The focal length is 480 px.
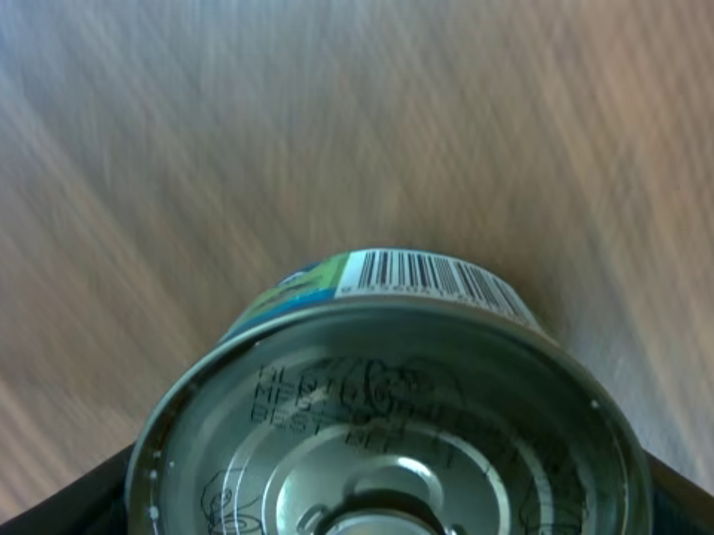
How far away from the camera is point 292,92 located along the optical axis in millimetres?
85

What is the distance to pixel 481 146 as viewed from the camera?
87mm

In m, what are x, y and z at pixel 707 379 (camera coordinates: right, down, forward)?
(0.077, 0.025, 0.100)

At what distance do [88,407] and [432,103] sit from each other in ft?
0.303

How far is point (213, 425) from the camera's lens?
0.068 m

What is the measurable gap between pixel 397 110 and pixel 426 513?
2.58 inches

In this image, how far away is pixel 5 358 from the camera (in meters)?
0.101

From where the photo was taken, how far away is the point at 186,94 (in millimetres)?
86

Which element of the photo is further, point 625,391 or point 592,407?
point 625,391

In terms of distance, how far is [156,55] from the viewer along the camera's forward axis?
0.275 ft

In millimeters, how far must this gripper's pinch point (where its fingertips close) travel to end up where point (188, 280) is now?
50

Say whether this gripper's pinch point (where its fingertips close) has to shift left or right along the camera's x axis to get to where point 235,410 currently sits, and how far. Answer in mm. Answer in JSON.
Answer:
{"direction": "left", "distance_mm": 23}

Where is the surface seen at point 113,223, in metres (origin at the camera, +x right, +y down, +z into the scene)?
(-0.045, -0.008, 0.092)

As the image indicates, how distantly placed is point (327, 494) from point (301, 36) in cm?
7.3

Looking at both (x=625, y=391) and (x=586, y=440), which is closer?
(x=586, y=440)

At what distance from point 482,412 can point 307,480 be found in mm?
27

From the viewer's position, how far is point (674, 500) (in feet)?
0.200

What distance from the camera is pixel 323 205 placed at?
0.297ft

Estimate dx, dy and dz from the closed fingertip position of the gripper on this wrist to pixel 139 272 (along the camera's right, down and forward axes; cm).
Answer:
(-4.8, -3.4, 0.0)

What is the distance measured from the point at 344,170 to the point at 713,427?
0.328 ft

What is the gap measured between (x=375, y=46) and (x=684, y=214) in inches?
2.65

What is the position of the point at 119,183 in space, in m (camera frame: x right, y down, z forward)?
(-0.043, -0.015, 0.090)

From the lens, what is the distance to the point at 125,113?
87 millimetres
